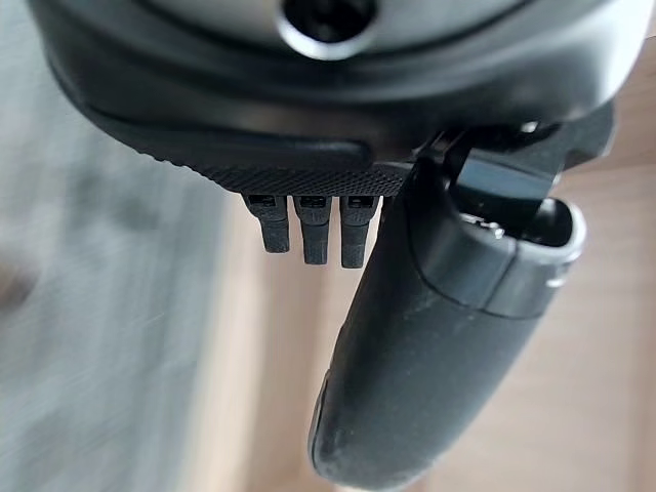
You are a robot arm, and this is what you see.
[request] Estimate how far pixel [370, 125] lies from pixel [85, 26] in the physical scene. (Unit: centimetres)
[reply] About 4.3 cm.
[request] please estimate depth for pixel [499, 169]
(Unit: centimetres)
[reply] 5.7 cm or so.
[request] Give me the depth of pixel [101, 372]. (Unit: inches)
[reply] Depth: 21.8 in.
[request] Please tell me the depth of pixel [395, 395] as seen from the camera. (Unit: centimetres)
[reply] It's 7.9 cm away.
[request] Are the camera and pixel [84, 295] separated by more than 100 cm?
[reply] no
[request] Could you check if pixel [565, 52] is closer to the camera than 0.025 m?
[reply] no
